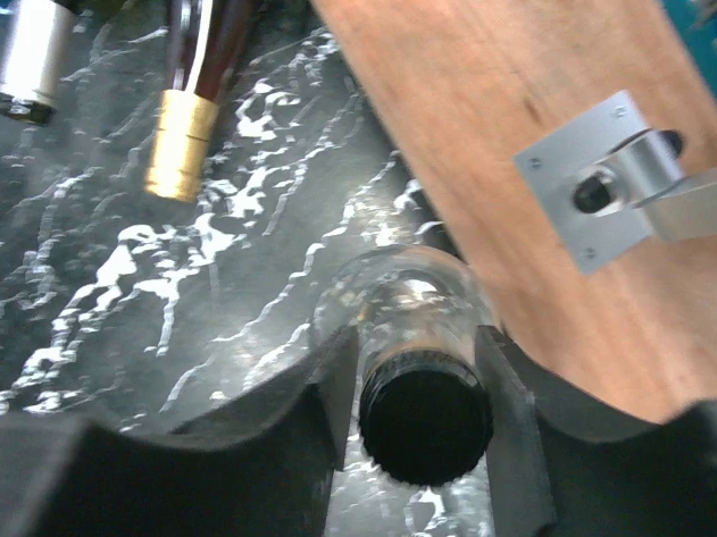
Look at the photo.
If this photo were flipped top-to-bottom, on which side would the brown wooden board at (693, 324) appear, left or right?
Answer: right
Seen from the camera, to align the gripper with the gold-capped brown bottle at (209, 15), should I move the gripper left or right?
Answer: left
